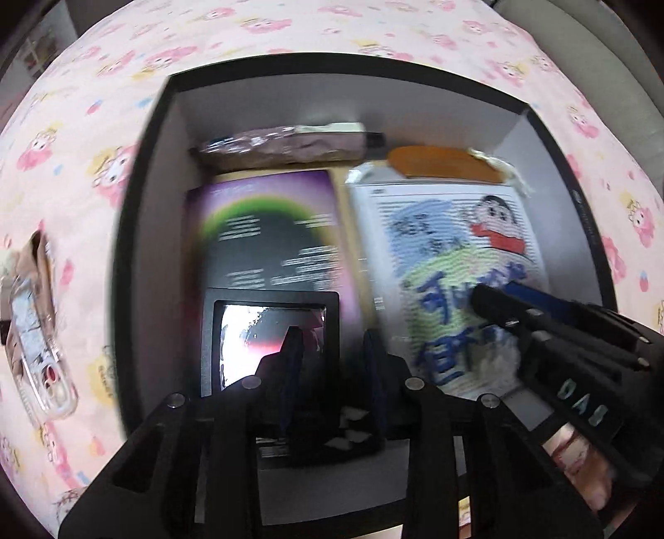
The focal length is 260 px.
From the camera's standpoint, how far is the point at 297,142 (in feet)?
0.535

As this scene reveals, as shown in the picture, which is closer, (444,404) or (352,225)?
(444,404)

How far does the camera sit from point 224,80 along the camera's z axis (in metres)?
0.115

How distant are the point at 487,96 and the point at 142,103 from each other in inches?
14.27

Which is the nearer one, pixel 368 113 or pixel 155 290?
pixel 155 290

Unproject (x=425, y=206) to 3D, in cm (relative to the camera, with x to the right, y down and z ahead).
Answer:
(6.8, -4.5, 16.9)

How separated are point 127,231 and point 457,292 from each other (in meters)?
0.186

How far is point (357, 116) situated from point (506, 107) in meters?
0.140

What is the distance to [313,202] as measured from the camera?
154 mm

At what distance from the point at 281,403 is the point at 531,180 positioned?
0.863ft

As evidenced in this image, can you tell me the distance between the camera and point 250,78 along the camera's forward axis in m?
0.119

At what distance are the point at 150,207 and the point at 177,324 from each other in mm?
63

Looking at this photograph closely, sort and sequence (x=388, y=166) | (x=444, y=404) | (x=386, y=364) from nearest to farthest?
(x=444, y=404) → (x=386, y=364) → (x=388, y=166)

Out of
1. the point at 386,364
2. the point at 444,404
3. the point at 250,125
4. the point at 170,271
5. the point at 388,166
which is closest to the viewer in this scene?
the point at 444,404

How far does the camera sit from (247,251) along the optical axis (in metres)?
0.141

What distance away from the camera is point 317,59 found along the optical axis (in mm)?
117

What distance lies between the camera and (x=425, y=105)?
157mm

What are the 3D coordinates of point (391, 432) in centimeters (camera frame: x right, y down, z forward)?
(1.9, 5.0, 6.5)

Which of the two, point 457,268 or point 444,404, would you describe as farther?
point 457,268

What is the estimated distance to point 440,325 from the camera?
0.487 feet

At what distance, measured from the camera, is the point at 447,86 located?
138 mm

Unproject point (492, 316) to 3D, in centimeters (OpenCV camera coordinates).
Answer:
(8.6, 2.5, 11.4)

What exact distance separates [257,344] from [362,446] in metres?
0.083
